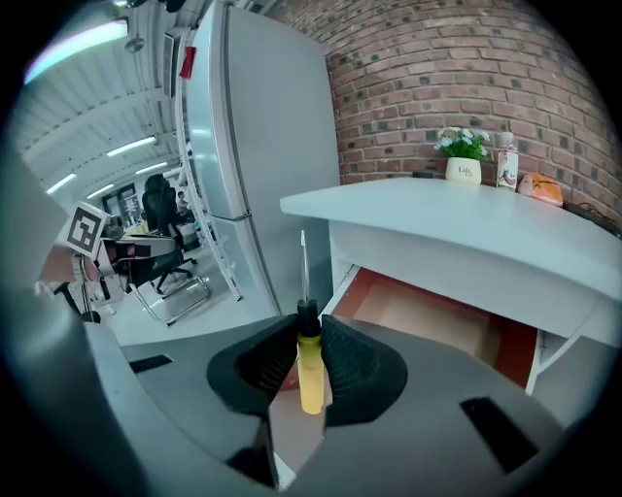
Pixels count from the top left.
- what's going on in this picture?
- a gripper is holding a screwdriver upright in front of a white desk with an open drawer, with a fridge and a brick wall behind it.
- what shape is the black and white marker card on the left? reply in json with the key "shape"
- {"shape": "square"}
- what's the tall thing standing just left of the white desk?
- a silver-grey fridge
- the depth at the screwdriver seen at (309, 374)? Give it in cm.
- 10.0 cm
